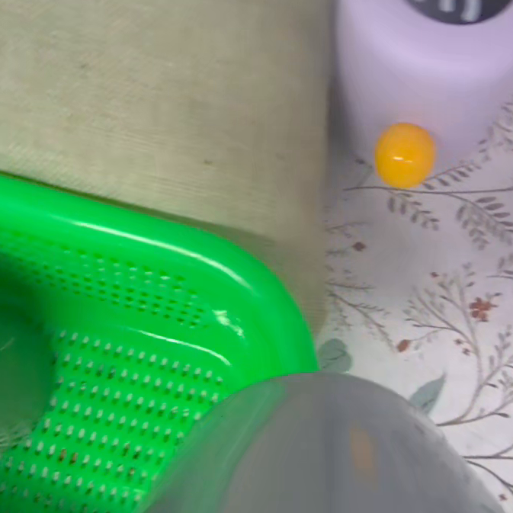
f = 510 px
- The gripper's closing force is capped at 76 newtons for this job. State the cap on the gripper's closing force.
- 76 newtons
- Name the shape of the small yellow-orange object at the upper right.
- Round, like a ball
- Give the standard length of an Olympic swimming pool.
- 50 metres
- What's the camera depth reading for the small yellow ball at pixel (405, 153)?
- 25.2 centimeters
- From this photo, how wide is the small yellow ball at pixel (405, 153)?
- 3.0 centimeters
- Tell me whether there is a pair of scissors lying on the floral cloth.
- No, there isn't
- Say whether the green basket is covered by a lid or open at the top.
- The green basket is open at the top.
